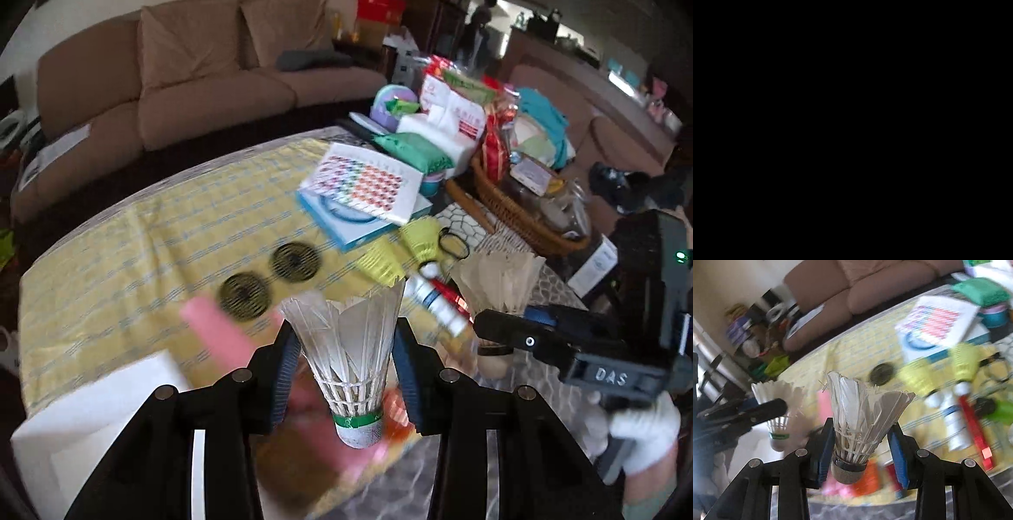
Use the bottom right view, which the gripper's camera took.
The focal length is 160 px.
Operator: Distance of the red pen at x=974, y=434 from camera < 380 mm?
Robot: Yes.
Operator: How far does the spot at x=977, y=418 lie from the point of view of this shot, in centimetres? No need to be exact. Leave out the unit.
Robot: 17
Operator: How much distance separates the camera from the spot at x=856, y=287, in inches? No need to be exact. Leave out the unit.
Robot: 42
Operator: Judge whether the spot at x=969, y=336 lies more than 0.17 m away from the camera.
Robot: Yes.
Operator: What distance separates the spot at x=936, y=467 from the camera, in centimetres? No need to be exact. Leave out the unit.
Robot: 7
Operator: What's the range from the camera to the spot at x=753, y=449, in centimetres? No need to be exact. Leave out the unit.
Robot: 46
